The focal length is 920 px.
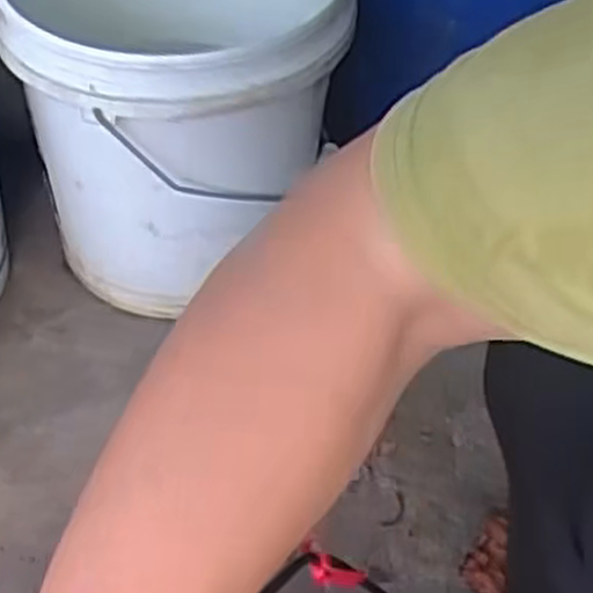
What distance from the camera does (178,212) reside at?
2.282ft

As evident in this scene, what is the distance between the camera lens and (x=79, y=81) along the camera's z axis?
0.61 metres

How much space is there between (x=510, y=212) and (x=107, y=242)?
21.88 inches

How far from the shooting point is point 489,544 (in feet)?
2.16

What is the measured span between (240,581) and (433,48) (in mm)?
642

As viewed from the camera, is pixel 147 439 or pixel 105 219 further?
pixel 105 219

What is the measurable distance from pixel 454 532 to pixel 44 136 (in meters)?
0.43

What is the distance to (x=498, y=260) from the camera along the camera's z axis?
9.07 inches

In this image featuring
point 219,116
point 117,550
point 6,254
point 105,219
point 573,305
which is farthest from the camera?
point 6,254

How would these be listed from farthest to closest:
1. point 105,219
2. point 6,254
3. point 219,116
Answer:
point 6,254, point 105,219, point 219,116

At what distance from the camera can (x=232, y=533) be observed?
26.9cm

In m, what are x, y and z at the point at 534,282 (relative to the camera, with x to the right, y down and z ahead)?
(0.057, -0.003, 0.230)

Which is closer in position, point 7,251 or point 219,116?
point 219,116

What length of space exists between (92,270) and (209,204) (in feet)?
0.50

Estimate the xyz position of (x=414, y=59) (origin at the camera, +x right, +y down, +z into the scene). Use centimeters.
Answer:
(10.1, -20.6, 82.8)

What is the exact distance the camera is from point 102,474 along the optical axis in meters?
0.27

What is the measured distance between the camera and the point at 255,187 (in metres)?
0.72

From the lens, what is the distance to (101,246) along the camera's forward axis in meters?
0.75

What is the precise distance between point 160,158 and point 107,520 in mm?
422

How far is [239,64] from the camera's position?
620mm

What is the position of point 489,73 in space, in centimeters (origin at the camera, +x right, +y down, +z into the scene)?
(5.0, -5.8, 24.9)

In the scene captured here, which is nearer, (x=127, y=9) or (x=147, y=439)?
(x=147, y=439)

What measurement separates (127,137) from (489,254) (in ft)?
1.46
